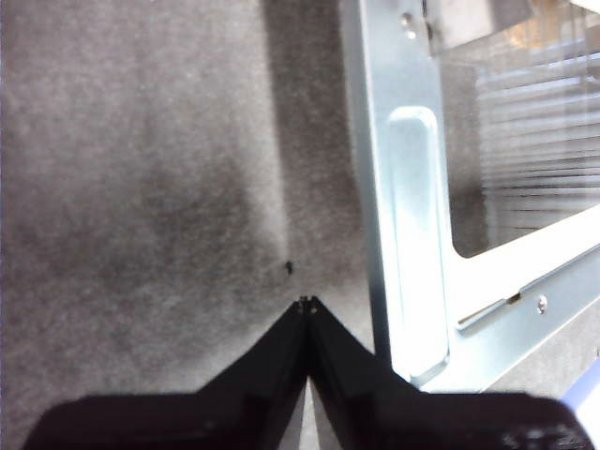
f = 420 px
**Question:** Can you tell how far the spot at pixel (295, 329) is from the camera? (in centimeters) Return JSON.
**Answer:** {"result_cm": 10.6}

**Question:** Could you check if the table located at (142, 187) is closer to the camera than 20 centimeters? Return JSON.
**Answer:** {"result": true}

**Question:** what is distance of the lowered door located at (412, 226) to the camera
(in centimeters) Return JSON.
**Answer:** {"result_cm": 11.6}

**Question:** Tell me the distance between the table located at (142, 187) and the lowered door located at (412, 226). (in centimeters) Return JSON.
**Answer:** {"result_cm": 7.3}

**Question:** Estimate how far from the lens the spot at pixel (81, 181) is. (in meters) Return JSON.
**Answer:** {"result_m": 0.104}

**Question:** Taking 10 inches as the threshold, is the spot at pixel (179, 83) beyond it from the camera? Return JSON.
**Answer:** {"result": false}

